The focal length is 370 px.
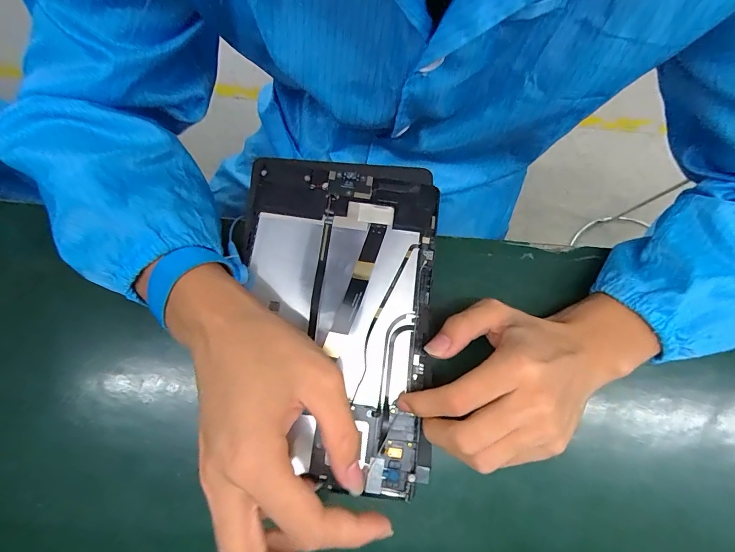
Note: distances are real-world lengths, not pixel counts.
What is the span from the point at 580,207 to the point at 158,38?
1184 millimetres

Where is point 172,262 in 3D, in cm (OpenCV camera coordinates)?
(-12.6, -0.9, 23.6)

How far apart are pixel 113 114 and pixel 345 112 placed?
6.87 inches

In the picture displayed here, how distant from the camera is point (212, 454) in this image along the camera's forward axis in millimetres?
188

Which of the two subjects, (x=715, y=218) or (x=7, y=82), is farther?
(x=7, y=82)

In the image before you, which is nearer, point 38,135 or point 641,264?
point 38,135

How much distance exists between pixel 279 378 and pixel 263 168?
183mm

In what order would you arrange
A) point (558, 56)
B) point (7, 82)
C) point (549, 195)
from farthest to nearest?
point (549, 195) → point (7, 82) → point (558, 56)

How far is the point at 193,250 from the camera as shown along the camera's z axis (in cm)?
24.5

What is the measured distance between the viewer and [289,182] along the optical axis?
30.4 cm

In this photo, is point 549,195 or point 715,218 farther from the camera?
point 549,195

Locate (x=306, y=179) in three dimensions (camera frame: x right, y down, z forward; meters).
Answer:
(-0.051, -0.080, 0.304)

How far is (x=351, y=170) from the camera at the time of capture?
309mm

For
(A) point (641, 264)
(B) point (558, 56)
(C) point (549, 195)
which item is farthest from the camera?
(C) point (549, 195)

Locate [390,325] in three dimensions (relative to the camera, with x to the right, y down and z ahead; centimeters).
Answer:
(1.8, 3.9, 28.6)

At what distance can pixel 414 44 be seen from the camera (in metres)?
0.248

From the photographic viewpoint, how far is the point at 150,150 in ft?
0.907

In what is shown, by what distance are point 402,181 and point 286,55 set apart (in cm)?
12.6

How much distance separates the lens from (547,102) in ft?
0.908

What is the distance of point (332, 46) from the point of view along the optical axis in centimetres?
26.7

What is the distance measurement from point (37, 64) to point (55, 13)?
1.83 inches

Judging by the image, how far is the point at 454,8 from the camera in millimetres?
216

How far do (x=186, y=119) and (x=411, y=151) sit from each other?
226 millimetres
